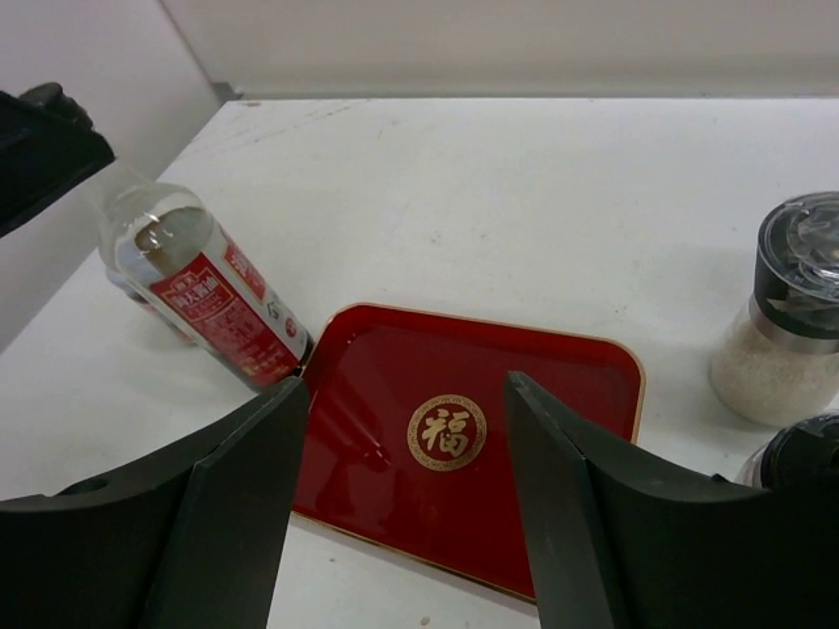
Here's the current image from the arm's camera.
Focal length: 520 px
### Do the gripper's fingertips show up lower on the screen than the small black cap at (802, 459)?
nope

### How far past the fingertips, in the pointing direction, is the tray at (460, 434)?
8.3 centimetres

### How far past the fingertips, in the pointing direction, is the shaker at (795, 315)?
6.4 centimetres

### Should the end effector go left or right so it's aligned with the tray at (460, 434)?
right

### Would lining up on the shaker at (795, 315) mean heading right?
yep

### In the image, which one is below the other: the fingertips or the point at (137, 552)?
the point at (137, 552)

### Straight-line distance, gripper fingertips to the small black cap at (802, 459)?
15.5 centimetres

